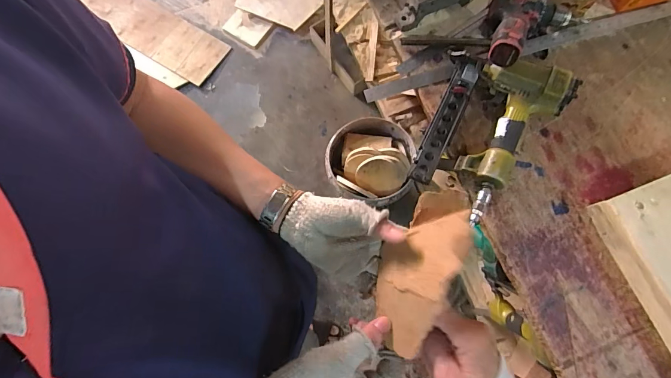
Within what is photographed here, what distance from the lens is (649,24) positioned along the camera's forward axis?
27.46 inches

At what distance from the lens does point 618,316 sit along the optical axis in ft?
1.913

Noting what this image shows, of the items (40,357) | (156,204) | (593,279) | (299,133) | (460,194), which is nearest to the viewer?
(40,357)

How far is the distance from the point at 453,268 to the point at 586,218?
0.455 metres

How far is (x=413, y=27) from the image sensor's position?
72.2 cm

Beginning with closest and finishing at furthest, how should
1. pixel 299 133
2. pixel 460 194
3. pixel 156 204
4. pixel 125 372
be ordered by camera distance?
pixel 125 372 < pixel 156 204 < pixel 460 194 < pixel 299 133

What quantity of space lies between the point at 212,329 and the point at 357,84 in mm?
1282

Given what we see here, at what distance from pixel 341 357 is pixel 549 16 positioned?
2.372 feet

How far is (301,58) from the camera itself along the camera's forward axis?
1.529 metres

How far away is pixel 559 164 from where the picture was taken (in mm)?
646

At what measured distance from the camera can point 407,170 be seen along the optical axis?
1070mm

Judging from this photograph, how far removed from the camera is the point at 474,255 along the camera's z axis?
113.4 centimetres

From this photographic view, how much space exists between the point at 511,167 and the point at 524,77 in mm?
165

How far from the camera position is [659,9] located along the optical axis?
27.46 inches

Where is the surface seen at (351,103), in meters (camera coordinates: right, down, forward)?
(0.068, -0.353, 1.455)

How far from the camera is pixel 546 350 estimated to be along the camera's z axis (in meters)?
0.579

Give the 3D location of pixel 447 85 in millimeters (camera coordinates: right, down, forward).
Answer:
(222, -205, 694)

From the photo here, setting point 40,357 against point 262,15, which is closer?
point 40,357

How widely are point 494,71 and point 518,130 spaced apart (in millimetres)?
119

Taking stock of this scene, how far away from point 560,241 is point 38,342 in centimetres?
69.7

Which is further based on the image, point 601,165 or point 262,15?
point 262,15

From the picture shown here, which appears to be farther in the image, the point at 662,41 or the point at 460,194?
the point at 662,41

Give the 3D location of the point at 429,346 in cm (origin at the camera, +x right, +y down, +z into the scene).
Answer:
(8.7, 14.7, 32.7)
